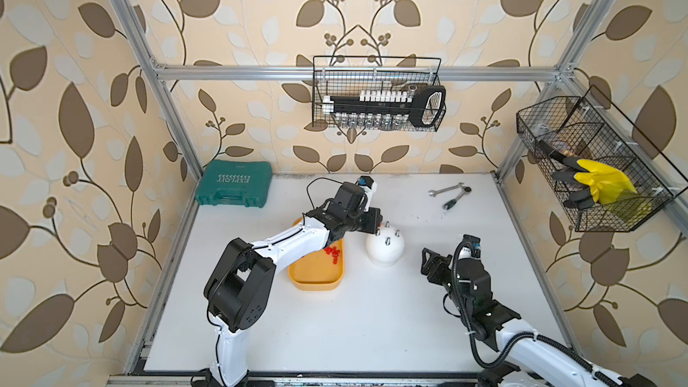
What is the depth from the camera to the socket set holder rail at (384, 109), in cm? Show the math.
Real size ≈ 10.8 cm
Edges: (383, 90), (386, 128)
Size in pixels = √((386 - 383)² + (128 - 90)²) = 38 px
Focal length ≈ 320 px
Depth = focal length × real size / size in pixels = 320 × 10.8 / 38 = 90.9 cm
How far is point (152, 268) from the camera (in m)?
0.97
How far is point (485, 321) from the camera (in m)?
0.61
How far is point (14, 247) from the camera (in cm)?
55.3
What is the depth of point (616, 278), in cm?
76.3
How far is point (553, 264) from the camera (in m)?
0.99
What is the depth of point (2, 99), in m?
0.53
